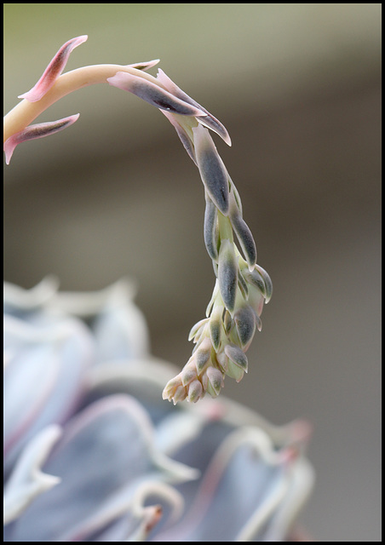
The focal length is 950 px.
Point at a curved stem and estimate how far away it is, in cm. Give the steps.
Location: (65, 88)
Opposite edges: (3, 121), (136, 68)
Apparent span = sqrt((136 - 3)**2 + (121 - 68)**2) = 143 px
True span ~ 2.5 cm
Depth = focal length * true span / apparent span = 950 * 2.5 / 143 = 16.6 cm
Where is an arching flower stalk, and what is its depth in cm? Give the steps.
Location: (219, 215)
Opposite edges: (78, 38), (247, 368)
Apparent span = sqrt((247 - 78)**2 + (368 - 38)**2) = 371 px
True span ~ 6.4 cm
Depth = focal length * true span / apparent span = 950 * 6.4 / 371 = 16.4 cm
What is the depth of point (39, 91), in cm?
16.3
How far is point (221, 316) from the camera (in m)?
0.165
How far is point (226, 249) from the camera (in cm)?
16.3
